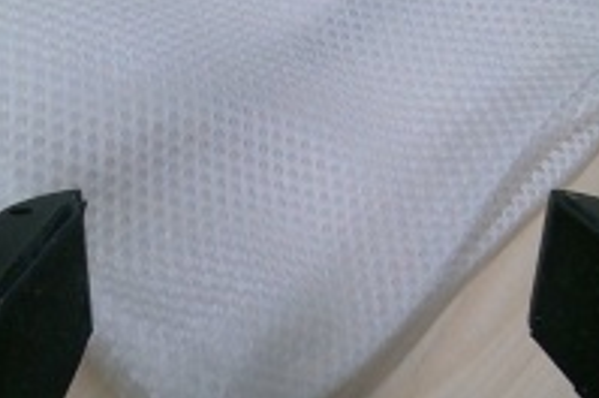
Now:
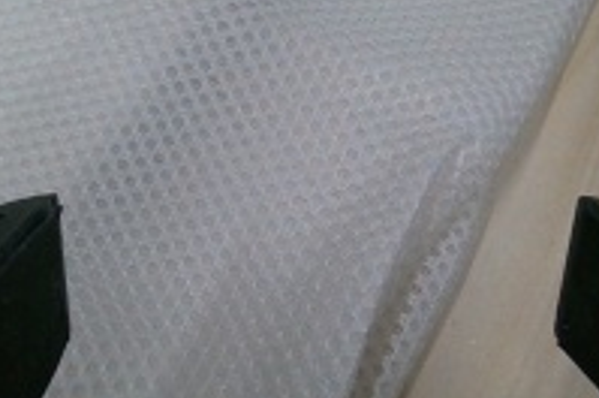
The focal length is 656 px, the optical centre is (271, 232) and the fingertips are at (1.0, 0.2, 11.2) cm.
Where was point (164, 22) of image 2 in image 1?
out of view
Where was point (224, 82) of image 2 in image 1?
out of view
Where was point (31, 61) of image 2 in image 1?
out of view
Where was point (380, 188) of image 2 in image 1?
[547, 76]
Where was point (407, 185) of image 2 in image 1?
[569, 77]
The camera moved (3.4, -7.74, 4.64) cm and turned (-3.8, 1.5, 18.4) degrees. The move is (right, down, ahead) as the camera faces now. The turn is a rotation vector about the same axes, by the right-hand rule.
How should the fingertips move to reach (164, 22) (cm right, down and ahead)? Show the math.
Match in image 1: out of view, so can't triangulate
Estimated depth ~ 16.9 cm
Right of the camera = (x - centre x) * depth / focal length = (164 - 271) * 16.9 / 656 = -2.8 cm
Down from the camera = (y - centre y) * depth / focal length = (22 - 232) * 16.9 / 656 = -5.4 cm
Offset = (right, down, depth) - fingertips = (-2.8, -5.4, 16.9) - (1.0, 0.2, 11.2) = (-3.8, -5.6, 5.7) cm
Between the fingers? no
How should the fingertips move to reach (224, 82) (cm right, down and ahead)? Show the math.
Match in image 1: out of view, so can't triangulate
Estimated depth ~ 16.6 cm
Right of the camera = (x - centre x) * depth / focal length = (224 - 271) * 16.6 / 656 = -1.2 cm
Down from the camera = (y - centre y) * depth / focal length = (82 - 232) * 16.6 / 656 = -3.8 cm
Offset = (right, down, depth) - fingertips = (-1.2, -3.8, 16.6) - (1.0, 0.2, 11.2) = (-2.2, -4.0, 5.4) cm
Between the fingers? no
